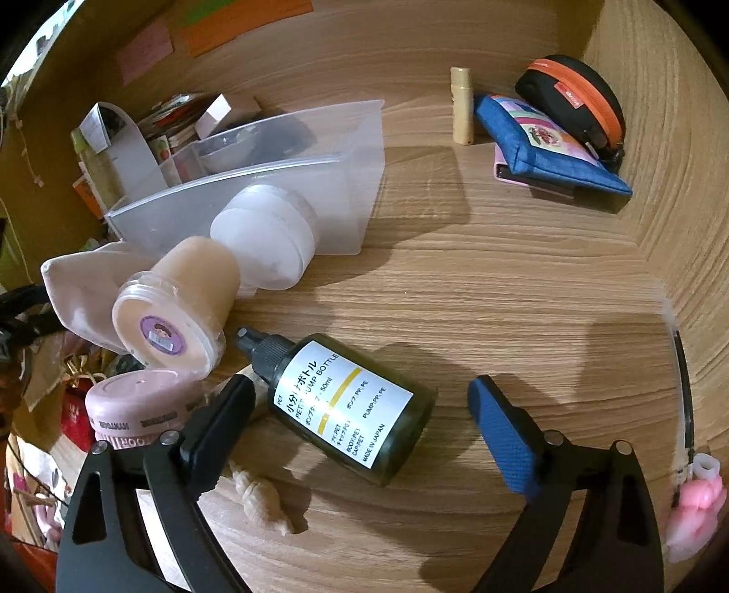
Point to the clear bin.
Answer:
(291, 182)

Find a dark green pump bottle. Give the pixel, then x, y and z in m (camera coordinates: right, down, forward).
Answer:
(351, 406), at (-0.003, 0.032, 0.082)

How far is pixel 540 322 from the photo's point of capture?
0.132m

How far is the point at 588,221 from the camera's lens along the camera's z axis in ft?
0.584

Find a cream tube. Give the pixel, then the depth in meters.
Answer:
(461, 105), 0.252 meters

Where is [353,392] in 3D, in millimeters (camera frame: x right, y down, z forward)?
(-2, 28, 85)

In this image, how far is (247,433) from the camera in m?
0.120

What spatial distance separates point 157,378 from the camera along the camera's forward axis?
100 mm

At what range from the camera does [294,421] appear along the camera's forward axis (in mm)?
89

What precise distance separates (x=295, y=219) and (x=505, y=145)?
17.8 cm

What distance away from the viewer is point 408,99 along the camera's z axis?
0.988 ft

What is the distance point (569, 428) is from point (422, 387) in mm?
82

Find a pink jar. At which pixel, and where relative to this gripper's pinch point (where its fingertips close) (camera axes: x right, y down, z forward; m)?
[137,410], offset (-0.081, 0.002, -0.057)

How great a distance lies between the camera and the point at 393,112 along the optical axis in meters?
0.321

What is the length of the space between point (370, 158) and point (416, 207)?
0.178 ft

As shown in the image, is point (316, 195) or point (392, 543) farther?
point (316, 195)

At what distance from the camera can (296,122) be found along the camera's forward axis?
0.251 m

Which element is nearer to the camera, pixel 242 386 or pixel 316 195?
pixel 242 386

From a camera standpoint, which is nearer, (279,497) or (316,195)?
(279,497)

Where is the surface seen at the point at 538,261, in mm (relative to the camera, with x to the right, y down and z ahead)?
(120, -28, 160)

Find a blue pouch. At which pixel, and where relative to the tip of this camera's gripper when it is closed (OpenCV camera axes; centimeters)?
[546,150], offset (14.4, -15.5, 3.0)

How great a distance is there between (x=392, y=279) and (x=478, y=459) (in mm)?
111

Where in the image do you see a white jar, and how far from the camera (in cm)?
[264,236], 14.5 cm
